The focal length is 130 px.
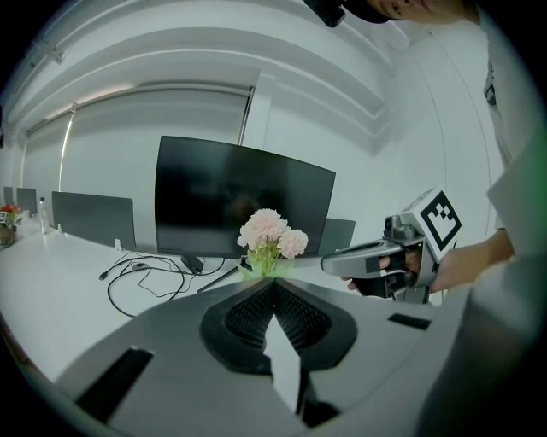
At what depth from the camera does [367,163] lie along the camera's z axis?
2.672 feet

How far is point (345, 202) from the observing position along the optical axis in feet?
2.63

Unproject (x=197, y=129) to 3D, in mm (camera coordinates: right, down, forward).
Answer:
(-445, -522, 610)

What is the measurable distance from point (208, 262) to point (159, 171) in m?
0.40

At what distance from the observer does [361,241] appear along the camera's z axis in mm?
929

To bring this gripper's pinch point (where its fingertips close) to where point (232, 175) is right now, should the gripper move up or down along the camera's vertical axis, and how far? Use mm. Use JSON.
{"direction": "up", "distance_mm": 175}

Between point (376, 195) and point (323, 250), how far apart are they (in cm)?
67.2

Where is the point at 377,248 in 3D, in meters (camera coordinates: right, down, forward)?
(0.125, 0.038, 0.128)

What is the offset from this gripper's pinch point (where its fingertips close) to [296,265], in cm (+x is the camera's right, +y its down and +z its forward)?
(10.5, 18.8, 50.3)

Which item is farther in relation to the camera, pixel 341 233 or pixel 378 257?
pixel 341 233

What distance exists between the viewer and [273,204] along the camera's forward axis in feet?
1.36

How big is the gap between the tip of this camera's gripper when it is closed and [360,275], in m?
0.10

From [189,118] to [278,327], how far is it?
106.6 cm

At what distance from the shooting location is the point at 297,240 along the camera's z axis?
204 mm

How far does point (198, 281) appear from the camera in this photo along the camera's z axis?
38.7cm

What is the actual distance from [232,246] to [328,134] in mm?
815

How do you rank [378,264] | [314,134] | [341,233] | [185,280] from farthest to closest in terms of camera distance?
[341,233], [314,134], [185,280], [378,264]

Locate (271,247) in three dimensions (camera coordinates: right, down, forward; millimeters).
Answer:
(-3, 50, 211)

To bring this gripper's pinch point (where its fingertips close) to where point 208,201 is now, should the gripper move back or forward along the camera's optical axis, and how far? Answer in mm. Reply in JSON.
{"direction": "forward", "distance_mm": 237}

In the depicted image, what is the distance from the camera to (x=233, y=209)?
37.8 cm

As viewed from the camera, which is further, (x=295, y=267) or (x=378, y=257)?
(x=295, y=267)

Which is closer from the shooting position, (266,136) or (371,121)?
(266,136)

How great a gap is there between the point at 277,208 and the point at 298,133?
48.9 centimetres

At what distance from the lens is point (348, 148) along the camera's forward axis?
738 millimetres

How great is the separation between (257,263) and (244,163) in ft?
0.92

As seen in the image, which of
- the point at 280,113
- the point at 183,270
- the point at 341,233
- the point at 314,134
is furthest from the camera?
the point at 341,233

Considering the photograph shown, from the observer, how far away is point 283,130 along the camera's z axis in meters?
0.60
